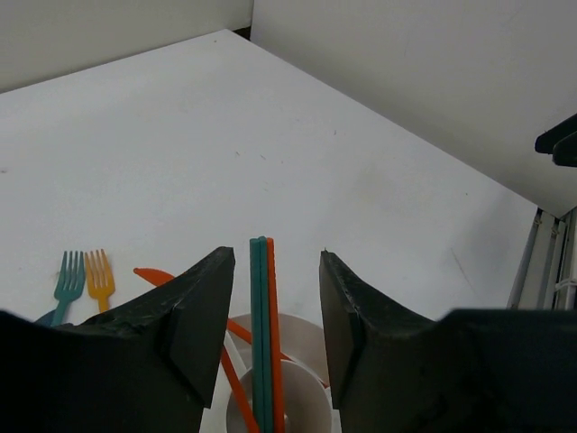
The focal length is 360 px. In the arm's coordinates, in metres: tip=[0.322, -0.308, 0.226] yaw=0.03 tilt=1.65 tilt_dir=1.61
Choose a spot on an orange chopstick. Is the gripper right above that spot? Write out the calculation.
Orange chopstick: at (273, 302)
Spot straight below the gripper: (258, 313)
Gap right in the picture ≈ 0.007 m
Gap up in the picture ≈ 0.006 m
Picture right, in the arm's axes = (cos(yaw), sin(yaw)) = (cos(0.03), sin(0.03)) = (1.000, 0.030)
Picture up, in the arm's axes = (-sin(yaw), cos(yaw)) = (-0.030, 1.000)
Move = gap right × picture right + gap up × picture up = 0.007 × (1.000, 0.030) + 0.006 × (-0.030, 1.000) = (0.007, 0.006) m
Target = tip + move = (0.322, -0.308) + (0.007, 0.006) = (0.329, -0.302) m
Length of the move = √(0.007² + 0.006²) = 0.009 m
Lined up (within 0.02 m)? 0.009 < 0.02, so yes
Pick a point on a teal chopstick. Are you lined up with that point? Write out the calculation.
Teal chopstick: at (255, 245)
Spot straight below the gripper: (258, 313)
Gap right in the picture ≈ -0.007 m
Gap up in the picture ≈ 0.018 m
Picture right, in the arm's axes = (cos(yaw), sin(yaw)) = (cos(0.03), sin(0.03)) = (1.000, 0.030)
Picture up, in the arm's axes = (-sin(yaw), cos(yaw)) = (-0.030, 1.000)
Move = gap right × picture right + gap up × picture up = -0.007 × (1.000, 0.030) + 0.018 × (-0.030, 1.000) = (-0.008, 0.018) m
Target = tip + move = (0.322, -0.308) + (-0.008, 0.018) = (0.314, -0.290) m
Length of the move = √((-0.008)² + 0.018²) = 0.01970 m
Lined up (within 0.02 m)? 0.01970 < 0.02, so yes
